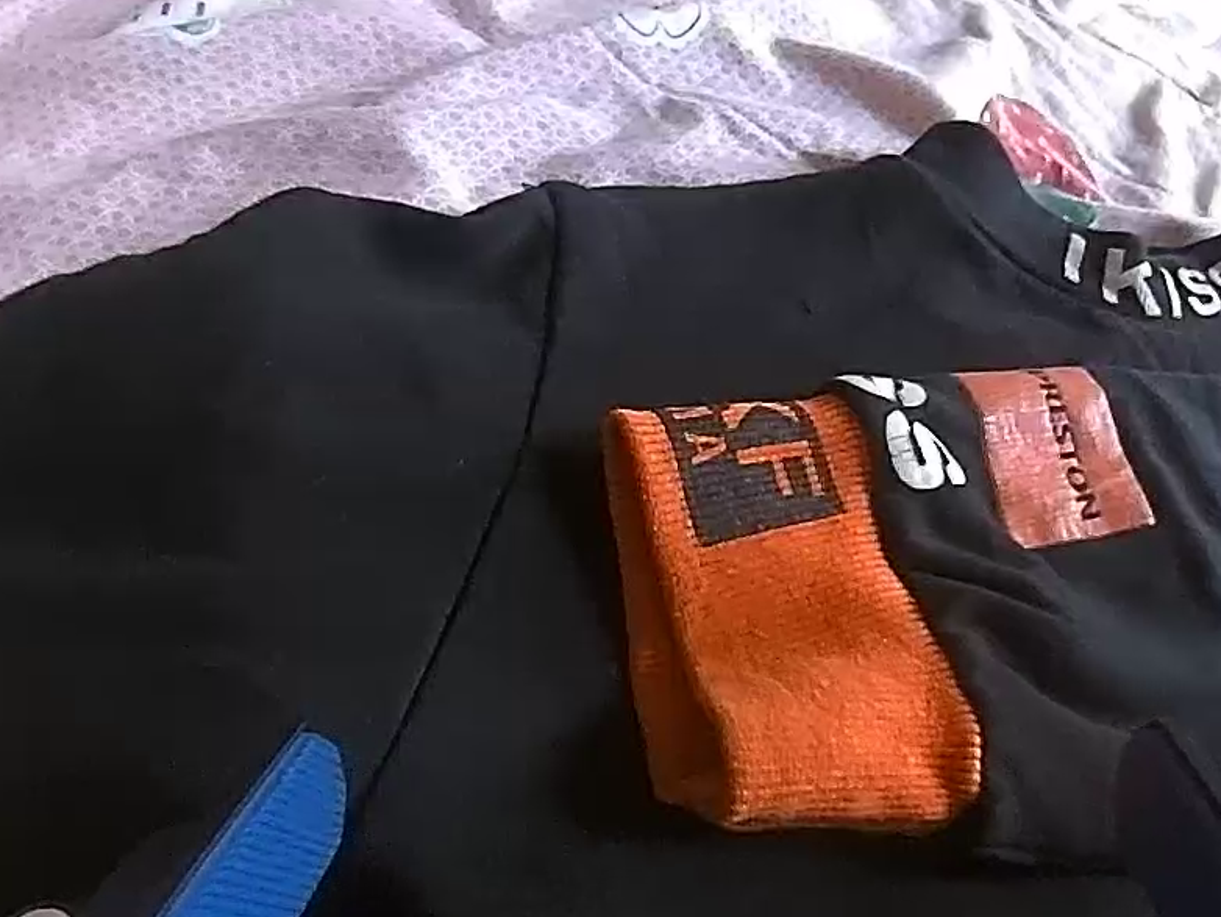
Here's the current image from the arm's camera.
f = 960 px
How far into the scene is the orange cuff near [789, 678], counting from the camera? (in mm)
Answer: 156 mm
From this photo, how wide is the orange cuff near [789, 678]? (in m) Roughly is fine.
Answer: 0.05 m
